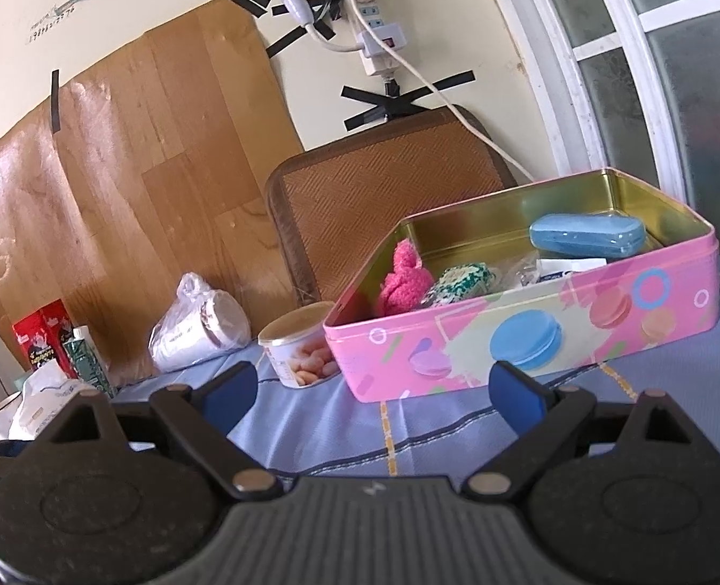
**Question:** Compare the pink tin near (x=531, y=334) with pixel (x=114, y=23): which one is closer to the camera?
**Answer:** The pink tin near (x=531, y=334), it seems.

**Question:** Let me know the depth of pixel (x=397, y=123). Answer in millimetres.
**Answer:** Close to 557 mm.

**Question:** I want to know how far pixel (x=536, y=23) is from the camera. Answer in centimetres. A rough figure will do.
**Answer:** That's 50 cm.

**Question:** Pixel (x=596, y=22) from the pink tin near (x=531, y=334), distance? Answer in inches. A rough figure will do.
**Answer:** Best guess: 19 in.

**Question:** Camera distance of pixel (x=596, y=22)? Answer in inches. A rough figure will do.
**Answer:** It's 15 in away.

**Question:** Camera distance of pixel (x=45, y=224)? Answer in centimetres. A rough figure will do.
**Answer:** The camera is 55 cm from pixel (x=45, y=224).

